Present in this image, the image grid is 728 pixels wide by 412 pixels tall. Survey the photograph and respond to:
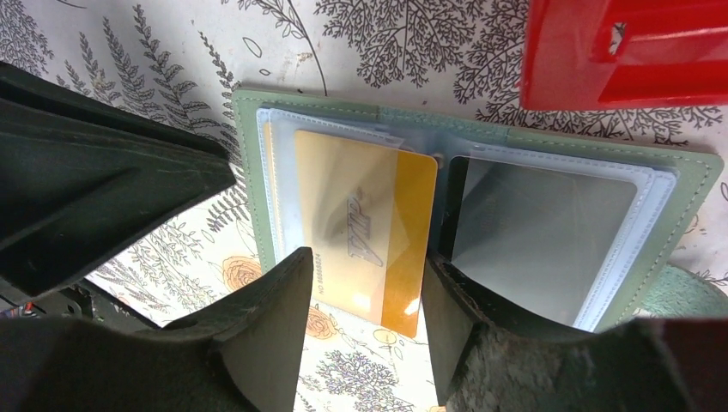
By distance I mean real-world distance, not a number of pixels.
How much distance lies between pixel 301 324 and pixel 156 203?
0.074 meters

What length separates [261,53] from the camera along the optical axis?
5.27 inches

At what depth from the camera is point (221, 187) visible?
15.3 centimetres

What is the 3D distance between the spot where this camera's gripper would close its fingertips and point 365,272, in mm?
8

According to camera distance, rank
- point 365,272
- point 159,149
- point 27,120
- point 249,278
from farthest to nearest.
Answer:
1. point 249,278
2. point 365,272
3. point 159,149
4. point 27,120

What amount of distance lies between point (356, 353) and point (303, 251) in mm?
104

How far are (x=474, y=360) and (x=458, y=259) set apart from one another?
68 mm

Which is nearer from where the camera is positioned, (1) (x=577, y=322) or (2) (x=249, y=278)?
(1) (x=577, y=322)

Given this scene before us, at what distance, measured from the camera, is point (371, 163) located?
0.417 feet

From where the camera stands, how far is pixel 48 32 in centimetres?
16.2

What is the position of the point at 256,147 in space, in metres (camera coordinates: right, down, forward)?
(-0.046, -0.026, 0.155)

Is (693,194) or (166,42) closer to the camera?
(693,194)

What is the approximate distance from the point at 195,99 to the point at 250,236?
0.231 feet

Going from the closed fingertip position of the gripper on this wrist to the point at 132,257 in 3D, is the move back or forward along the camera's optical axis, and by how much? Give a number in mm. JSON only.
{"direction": "forward", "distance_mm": 90}

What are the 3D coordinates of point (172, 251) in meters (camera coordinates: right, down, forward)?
(-0.116, 0.024, 0.219)

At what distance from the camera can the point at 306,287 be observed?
133mm

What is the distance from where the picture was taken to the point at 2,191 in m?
0.113

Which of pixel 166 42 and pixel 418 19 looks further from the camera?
pixel 166 42

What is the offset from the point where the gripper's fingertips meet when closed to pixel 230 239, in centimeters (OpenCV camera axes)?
(-7.2, -0.3, 4.7)

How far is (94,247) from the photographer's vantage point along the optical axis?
13.6 cm

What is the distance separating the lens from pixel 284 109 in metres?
0.141

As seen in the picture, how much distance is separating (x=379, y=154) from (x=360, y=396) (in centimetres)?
17.8

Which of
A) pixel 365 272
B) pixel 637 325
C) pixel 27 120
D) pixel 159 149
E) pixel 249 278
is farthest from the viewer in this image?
pixel 249 278

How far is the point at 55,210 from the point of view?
0.394ft

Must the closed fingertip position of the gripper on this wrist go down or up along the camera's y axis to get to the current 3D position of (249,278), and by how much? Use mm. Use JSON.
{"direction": "down", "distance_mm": 20}

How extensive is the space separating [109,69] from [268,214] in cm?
9.4

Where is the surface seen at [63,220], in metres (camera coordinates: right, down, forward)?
(-0.105, 0.003, 0.127)
